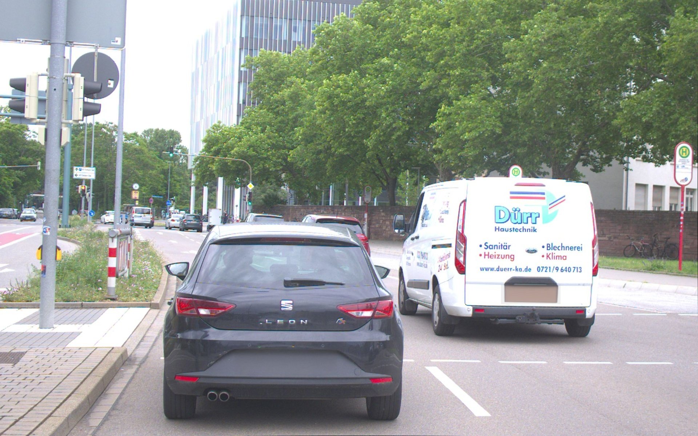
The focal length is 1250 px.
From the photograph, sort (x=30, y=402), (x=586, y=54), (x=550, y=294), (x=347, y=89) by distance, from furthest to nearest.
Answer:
(x=347, y=89) > (x=586, y=54) > (x=550, y=294) > (x=30, y=402)

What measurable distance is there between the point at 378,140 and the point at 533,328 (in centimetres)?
5420

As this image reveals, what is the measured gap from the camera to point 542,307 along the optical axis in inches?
565

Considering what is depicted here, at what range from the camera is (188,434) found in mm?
8355

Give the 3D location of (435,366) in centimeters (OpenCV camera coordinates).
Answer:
(92, 157, 1295)

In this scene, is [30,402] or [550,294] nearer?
[30,402]

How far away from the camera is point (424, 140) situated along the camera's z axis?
7657cm

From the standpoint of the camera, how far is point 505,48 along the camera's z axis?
61528 millimetres

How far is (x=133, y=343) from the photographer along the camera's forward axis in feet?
47.6

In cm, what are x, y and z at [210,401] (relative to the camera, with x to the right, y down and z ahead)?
(-88, 120, 802)

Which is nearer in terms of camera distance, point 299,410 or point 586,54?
point 299,410

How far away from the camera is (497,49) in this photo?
65114 mm

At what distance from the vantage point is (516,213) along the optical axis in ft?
47.2

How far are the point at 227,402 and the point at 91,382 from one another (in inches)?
116

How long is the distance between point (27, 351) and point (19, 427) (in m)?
5.63

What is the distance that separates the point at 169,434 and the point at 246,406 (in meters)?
0.73

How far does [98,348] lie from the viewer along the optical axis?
45.7ft

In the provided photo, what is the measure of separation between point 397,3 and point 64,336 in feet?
214

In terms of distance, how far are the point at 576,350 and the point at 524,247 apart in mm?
1421

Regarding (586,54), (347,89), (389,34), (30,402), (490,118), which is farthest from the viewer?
(389,34)

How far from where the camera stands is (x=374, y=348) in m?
8.03

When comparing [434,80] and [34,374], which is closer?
[34,374]

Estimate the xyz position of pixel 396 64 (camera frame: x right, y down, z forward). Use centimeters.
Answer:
(263, -787, 6641)
